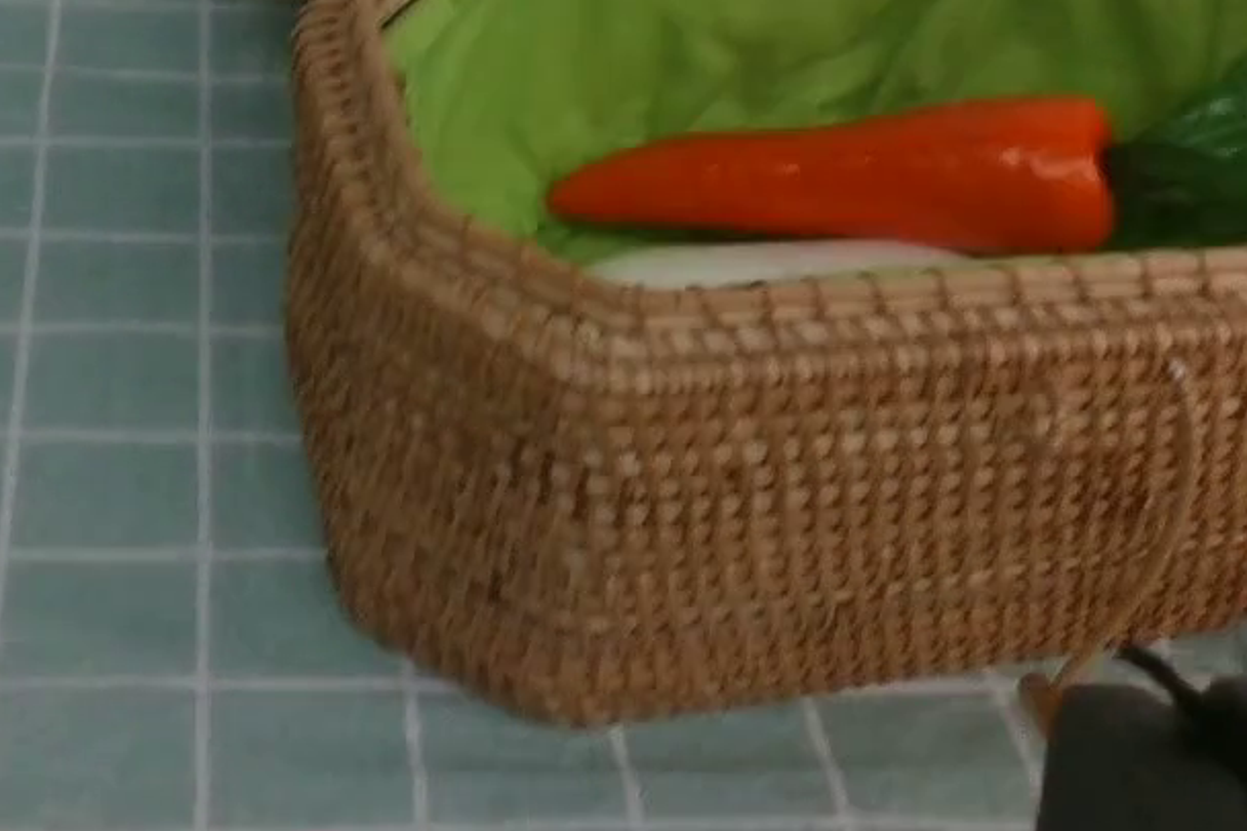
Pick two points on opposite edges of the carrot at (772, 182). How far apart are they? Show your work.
Real size ≈ 13.9 cm
Edge pixels: (550, 189), (1103, 173)
Apparent size = √((1103 − 550)² + (189 − 173)²) = 553 px
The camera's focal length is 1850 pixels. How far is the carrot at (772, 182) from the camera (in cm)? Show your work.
Distance from the camera = focal length × real size ÷ apparent size = 1850 × 13.9 ÷ 553 = 46.5 cm
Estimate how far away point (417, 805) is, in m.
0.41
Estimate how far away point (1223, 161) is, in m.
0.45
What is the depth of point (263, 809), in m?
0.41
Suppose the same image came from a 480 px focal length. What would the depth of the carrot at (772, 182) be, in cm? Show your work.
Distance from the camera = focal length × real size ÷ apparent size = 480 × 13.9 ÷ 553 = 12.1 cm
